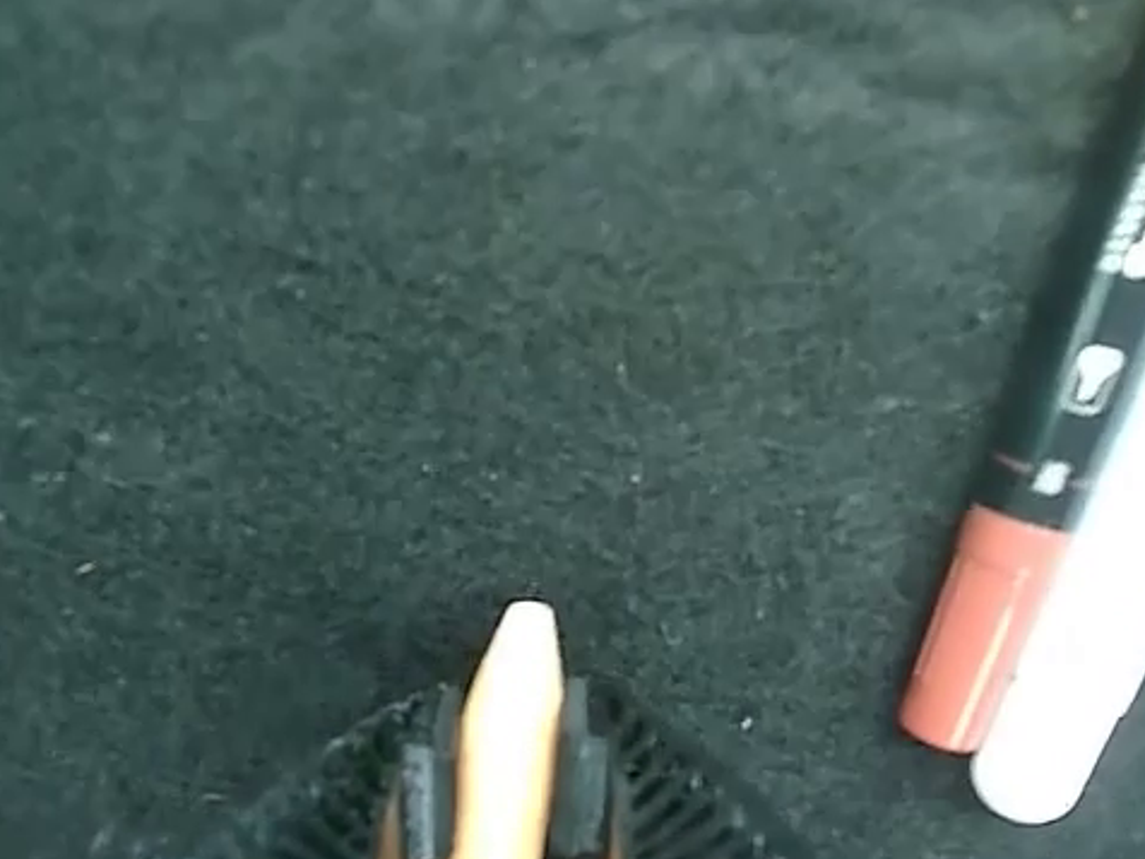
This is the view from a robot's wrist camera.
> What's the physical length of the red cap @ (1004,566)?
3.0 cm
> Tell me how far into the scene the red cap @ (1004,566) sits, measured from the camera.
13.0 cm
